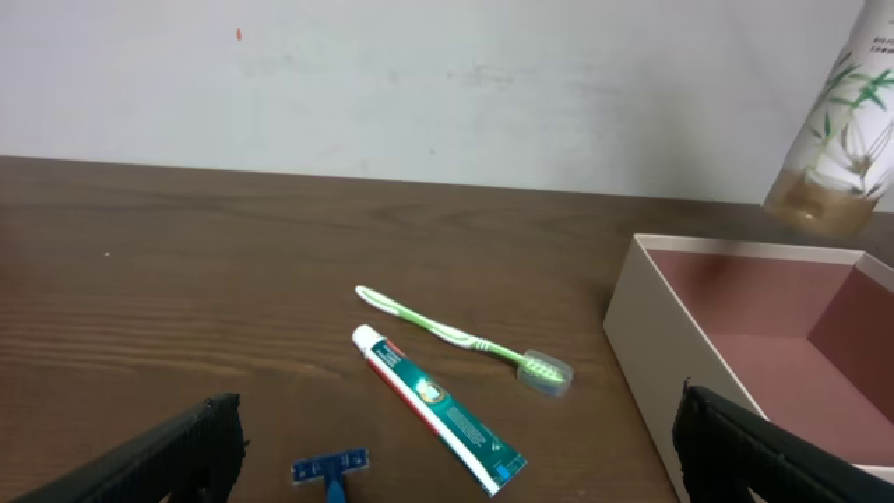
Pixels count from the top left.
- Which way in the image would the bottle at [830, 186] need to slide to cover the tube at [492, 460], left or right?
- Left.
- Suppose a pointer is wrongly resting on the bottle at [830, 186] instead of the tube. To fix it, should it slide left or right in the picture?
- Left.
